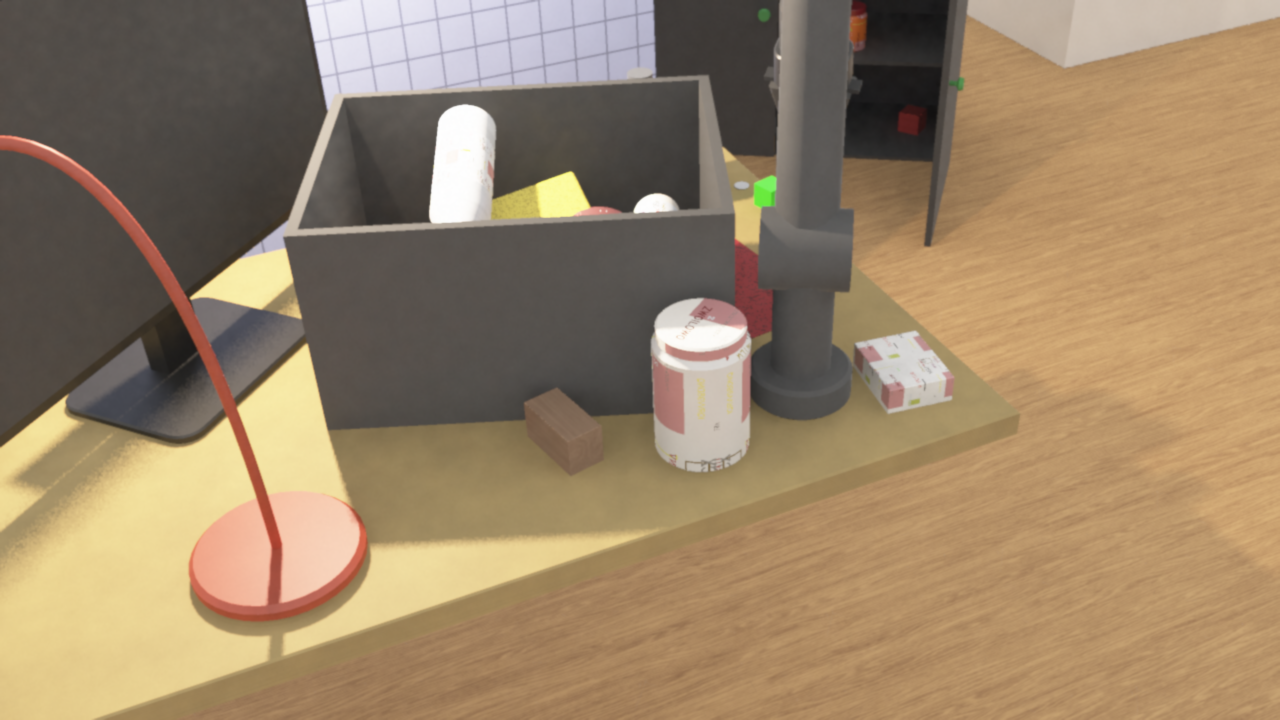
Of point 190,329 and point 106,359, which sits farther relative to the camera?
point 106,359

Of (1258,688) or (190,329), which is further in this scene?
(1258,688)

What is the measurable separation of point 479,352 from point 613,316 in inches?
5.22

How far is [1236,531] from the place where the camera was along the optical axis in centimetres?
203.7

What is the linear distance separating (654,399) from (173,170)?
52.6cm

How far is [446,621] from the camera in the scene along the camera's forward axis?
1.095 metres

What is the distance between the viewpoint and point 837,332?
4.527ft

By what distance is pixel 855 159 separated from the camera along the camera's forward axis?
10.148ft

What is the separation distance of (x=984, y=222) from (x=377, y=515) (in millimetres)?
1981

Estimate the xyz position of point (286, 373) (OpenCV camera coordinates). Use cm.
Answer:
(-36.9, 1.4, 135.6)

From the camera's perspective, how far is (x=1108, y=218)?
2.828 meters

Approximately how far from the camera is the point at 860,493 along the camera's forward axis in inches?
84.28

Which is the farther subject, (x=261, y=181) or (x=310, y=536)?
(x=261, y=181)

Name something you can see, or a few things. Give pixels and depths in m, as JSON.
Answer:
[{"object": "block", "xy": [564, 431], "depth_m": 1.194}, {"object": "bottle", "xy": [463, 166], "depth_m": 1.292}]

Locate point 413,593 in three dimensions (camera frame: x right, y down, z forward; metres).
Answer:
(-0.190, 0.196, 1.094)

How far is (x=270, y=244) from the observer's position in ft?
5.961

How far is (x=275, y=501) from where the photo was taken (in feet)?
3.829

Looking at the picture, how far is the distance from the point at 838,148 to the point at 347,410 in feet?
1.734
